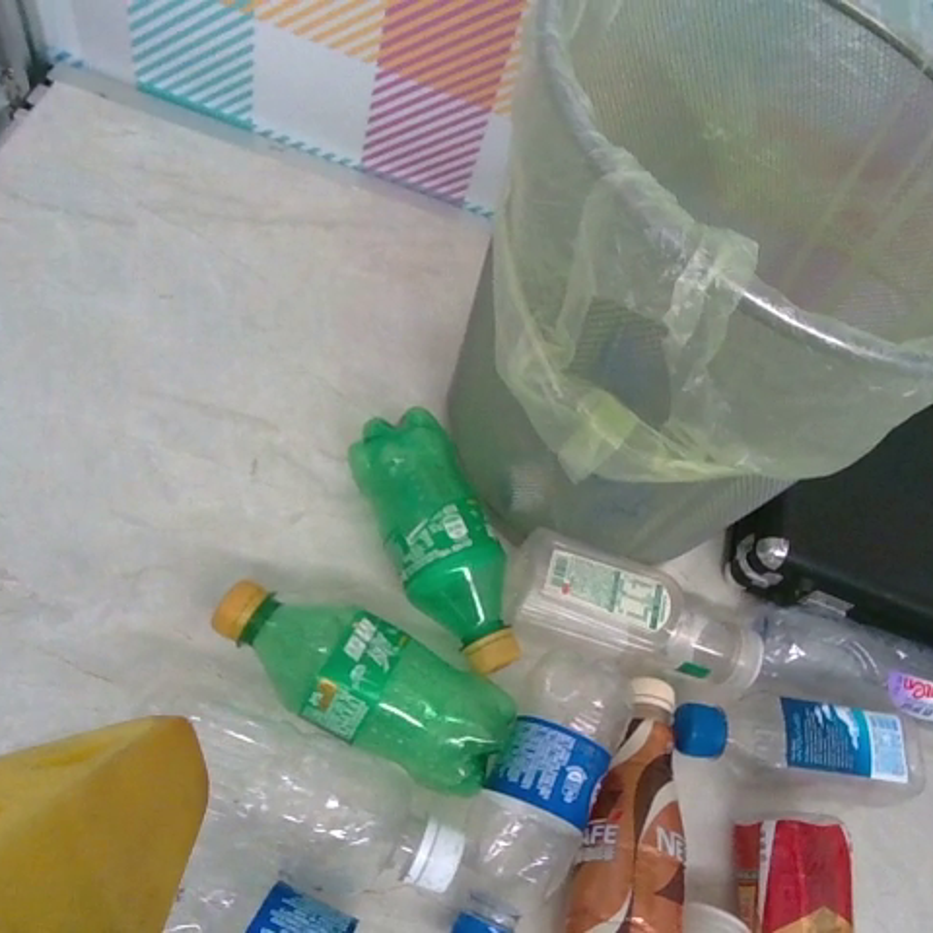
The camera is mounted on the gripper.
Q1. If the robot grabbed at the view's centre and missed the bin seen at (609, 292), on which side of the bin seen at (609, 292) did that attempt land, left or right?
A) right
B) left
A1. B

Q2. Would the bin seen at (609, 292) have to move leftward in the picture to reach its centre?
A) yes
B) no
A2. A

